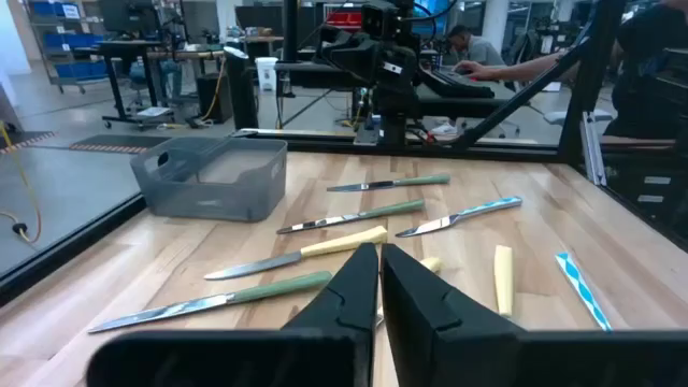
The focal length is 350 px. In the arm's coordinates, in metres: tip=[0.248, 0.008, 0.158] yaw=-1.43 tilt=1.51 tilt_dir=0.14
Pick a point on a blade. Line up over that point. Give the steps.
Blade: pixel (269, 263)
Going straight down, the gripper lands: below the picture
Error right in the picture ≈ -0.095 m
Error up in the picture ≈ 0.236 m
Picture right, in the arm's axes = (cos(yaw), sin(yaw)) = (cos(-1.43), sin(-1.43)) = (0.140, -0.990)
Picture up, in the arm's axes = (-sin(yaw), cos(yaw)) = (0.990, 0.140)
Move = error right * picture right + error up * picture up = -0.095 * (0.140, -0.990) + 0.236 * (0.990, 0.140) = (0.220, 0.127) m
New position = tip + move = (0.248, 0.008) + (0.220, 0.127) = (0.468, 0.135) m
Distance to move = sqrt(0.220^2 + 0.127^2) = 0.254 m
Lined up already (within 0.02 m)? 0.254 >= 0.02, so no
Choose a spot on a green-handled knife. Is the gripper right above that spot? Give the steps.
Green-handled knife: pixel (314, 280)
Going straight down, the gripper lands: below the picture
Error right in the picture ≈ -0.041 m
Error up in the picture ≈ 0.200 m
Picture right, in the arm's axes = (cos(yaw), sin(yaw)) = (cos(-1.43), sin(-1.43)) = (0.140, -0.990)
Picture up, in the arm's axes = (-sin(yaw), cos(yaw)) = (0.990, 0.140)
Move = error right * picture right + error up * picture up = -0.041 * (0.140, -0.990) + 0.200 * (0.990, 0.140) = (0.192, 0.069) m
New position = tip + move = (0.248, 0.008) + (0.192, 0.069) = (0.440, 0.077) m
Distance to move = sqrt(0.192^2 + 0.069^2) = 0.204 m
Lined up (within 0.02 m)? 0.204 >= 0.02, so no
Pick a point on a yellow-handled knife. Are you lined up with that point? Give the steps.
Yellow-handled knife: pixel (290, 258)
Going straight down, the gripper lands: below the picture
Error right in the picture ≈ -0.072 m
Error up in the picture ≈ 0.246 m
Picture right, in the arm's axes = (cos(yaw), sin(yaw)) = (cos(-1.43), sin(-1.43)) = (0.140, -0.990)
Picture up, in the arm's axes = (-sin(yaw), cos(yaw)) = (0.990, 0.140)
Move = error right * picture right + error up * picture up = -0.072 * (0.140, -0.990) + 0.246 * (0.990, 0.140) = (0.233, 0.106) m
New position = tip + move = (0.248, 0.008) + (0.233, 0.106) = (0.481, 0.114) m
Distance to move = sqrt(0.233^2 + 0.106^2) = 0.256 m
Lined up (within 0.02 m)? 0.256 >= 0.02, so no
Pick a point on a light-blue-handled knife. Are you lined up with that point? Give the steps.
Light-blue-handled knife: pixel (445, 221)
Going straight down, the gripper lands: below the picture
Error right in the picture ≈ 0.127 m
Error up in the picture ≈ 0.330 m
Picture right, in the arm's axes = (cos(yaw), sin(yaw)) = (cos(-1.43), sin(-1.43)) = (0.140, -0.990)
Picture up, in the arm's axes = (-sin(yaw), cos(yaw)) = (0.990, 0.140)
Move = error right * picture right + error up * picture up = 0.127 * (0.140, -0.990) + 0.330 * (0.990, 0.140) = (0.344, -0.080) m
New position = tip + move = (0.248, 0.008) + (0.344, -0.080) = (0.592, -0.072) m
Distance to move = sqrt(0.344^2 + (-0.080)^2) = 0.353 m
Lined up (within 0.02 m)? 0.353 >= 0.02, so no
